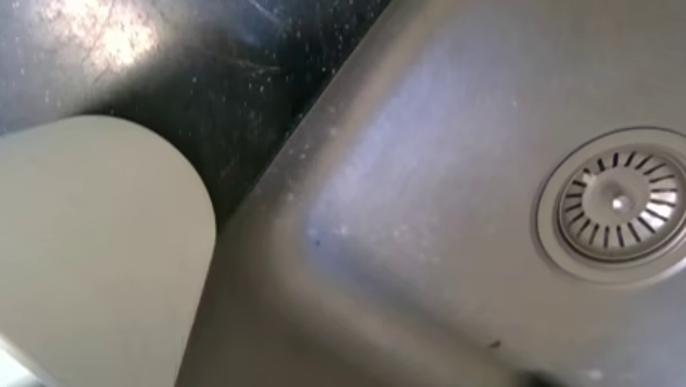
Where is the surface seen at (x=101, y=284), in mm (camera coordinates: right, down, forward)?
(-37, 14, 80)

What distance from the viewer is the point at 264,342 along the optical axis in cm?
16.8

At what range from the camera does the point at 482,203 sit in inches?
5.74

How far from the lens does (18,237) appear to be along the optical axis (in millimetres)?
73

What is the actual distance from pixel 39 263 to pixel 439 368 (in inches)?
5.22

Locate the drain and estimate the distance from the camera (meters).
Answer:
(630,204), 0.145 meters

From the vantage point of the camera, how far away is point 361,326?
0.166 m

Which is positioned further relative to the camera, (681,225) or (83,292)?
(681,225)

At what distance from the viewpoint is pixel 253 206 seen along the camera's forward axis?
14.9 centimetres

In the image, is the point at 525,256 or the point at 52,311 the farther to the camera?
the point at 525,256

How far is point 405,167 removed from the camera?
0.142 m

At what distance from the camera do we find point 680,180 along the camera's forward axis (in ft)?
0.465

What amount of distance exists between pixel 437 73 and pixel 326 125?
3.1 cm

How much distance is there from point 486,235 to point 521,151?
0.026 m

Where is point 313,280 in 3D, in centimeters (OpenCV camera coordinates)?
(-0.9, 2.6, 15.9)

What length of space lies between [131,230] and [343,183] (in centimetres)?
6.3

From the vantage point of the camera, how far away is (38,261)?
0.072 metres
